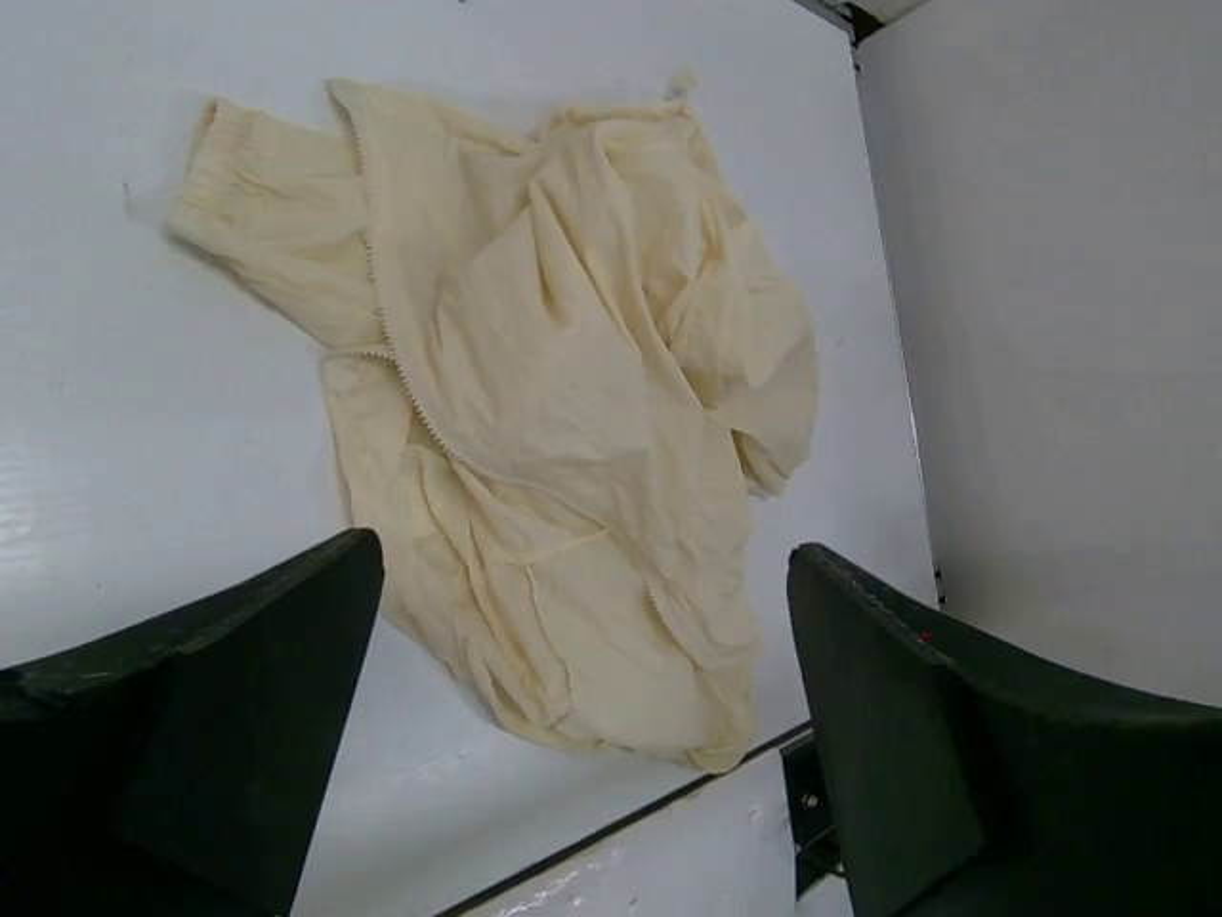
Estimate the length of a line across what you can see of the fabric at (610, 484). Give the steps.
Real size ≈ 51.0 cm
Opposite edges: (389, 91), (750, 733)
Size in pixels = √((750 − 389)² + (733 − 91)²) = 737 px
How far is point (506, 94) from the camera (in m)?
0.50
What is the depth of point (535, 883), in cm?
43.9
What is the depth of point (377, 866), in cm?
38.2
